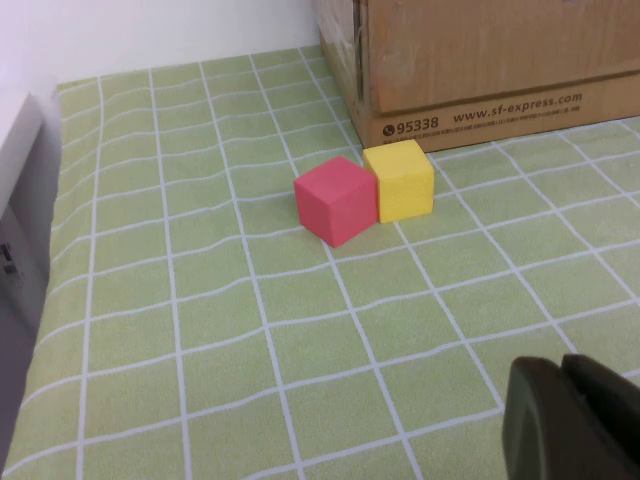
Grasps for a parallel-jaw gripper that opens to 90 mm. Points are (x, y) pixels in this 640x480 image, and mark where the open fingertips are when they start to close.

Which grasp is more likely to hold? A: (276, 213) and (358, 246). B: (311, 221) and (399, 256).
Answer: A

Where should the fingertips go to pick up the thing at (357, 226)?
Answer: [[295, 205], [340, 245]]

